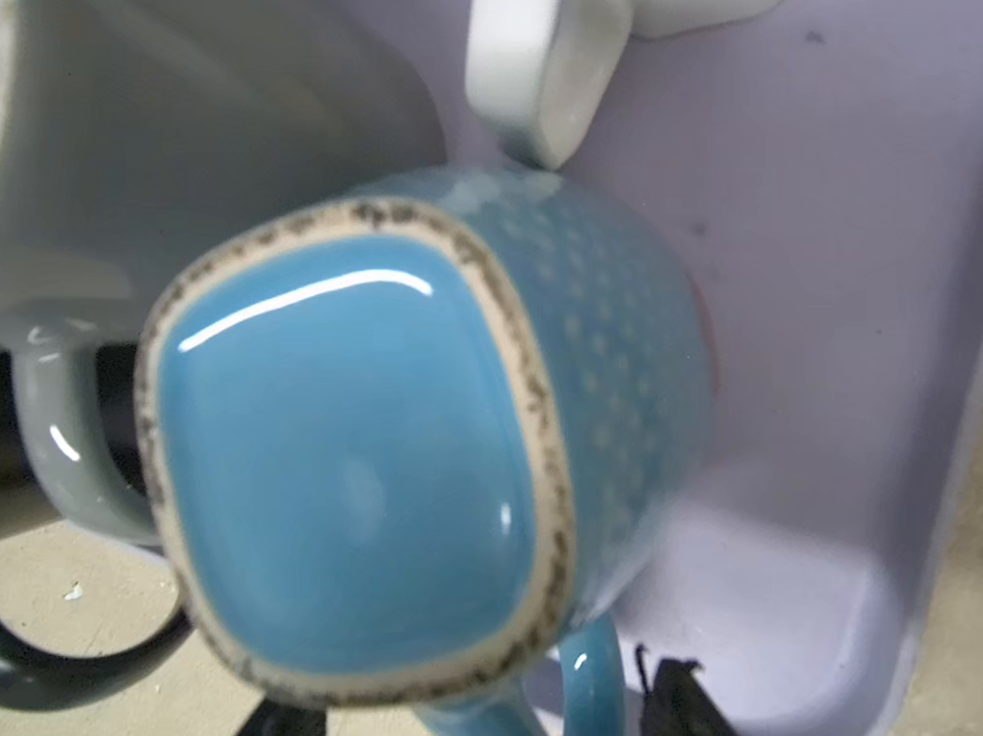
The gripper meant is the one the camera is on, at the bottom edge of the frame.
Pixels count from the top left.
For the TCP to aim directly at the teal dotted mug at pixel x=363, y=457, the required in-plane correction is 0.5 inches to the left and 1.8 inches up.
